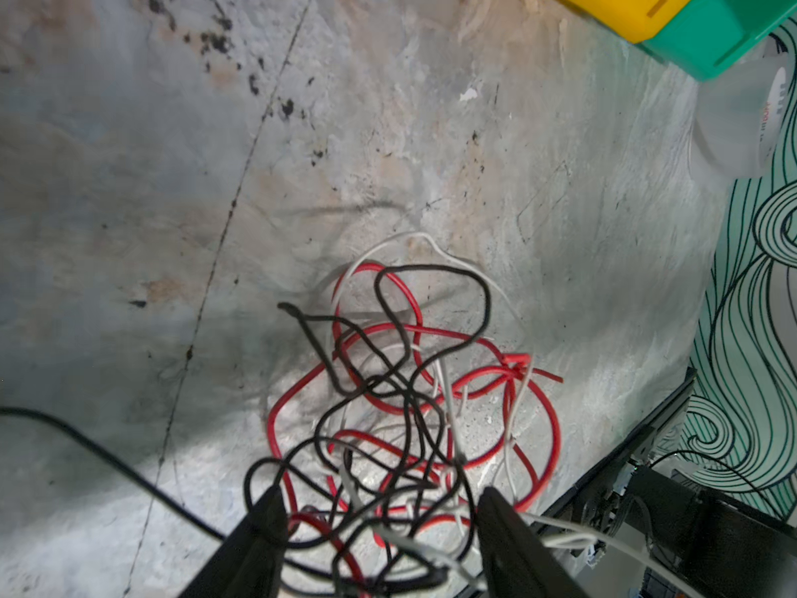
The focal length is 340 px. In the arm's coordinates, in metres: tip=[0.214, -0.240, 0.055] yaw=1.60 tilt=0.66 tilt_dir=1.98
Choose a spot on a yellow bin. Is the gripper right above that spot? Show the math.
Yellow bin: pixel (636, 19)
Spot straight below the gripper: (304, 421)
Error right in the picture: about 0.158 m
Error up in the picture: about 0.155 m
Picture right, in the arm's axes = (cos(yaw), sin(yaw)) = (cos(1.60), sin(1.60)) = (-0.029, 1.000)
Picture up, in the arm's axes = (-sin(yaw), cos(yaw)) = (-1.000, -0.029)
Move = error right * picture right + error up * picture up = 0.158 * (-0.029, 1.000) + 0.155 * (-1.000, -0.029) = (-0.160, 0.154) m
New position = tip + move = (0.214, -0.240) + (-0.160, 0.154) = (0.054, -0.086) m
Distance to move = sqrt((-0.160)^2 + 0.154^2) = 0.222 m
Lined up (within 0.02 m)? 0.222 >= 0.02, so no
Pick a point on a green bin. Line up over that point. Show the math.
Green bin: pixel (716, 30)
Spot straight below the gripper: (304, 421)
Error right in the picture: about 0.242 m
Error up in the picture: about 0.170 m
Picture right, in the arm's axes = (cos(yaw), sin(yaw)) = (cos(1.60), sin(1.60)) = (-0.029, 1.000)
Picture up, in the arm's axes = (-sin(yaw), cos(yaw)) = (-1.000, -0.029)
Move = error right * picture right + error up * picture up = 0.242 * (-0.029, 1.000) + 0.170 * (-1.000, -0.029) = (-0.177, 0.237) m
New position = tip + move = (0.214, -0.240) + (-0.177, 0.237) = (0.037, -0.003) m
Distance to move = sqrt((-0.177)^2 + 0.237^2) = 0.296 m
Lined up before the move (within 0.02 m)? 0.296 >= 0.02, so no
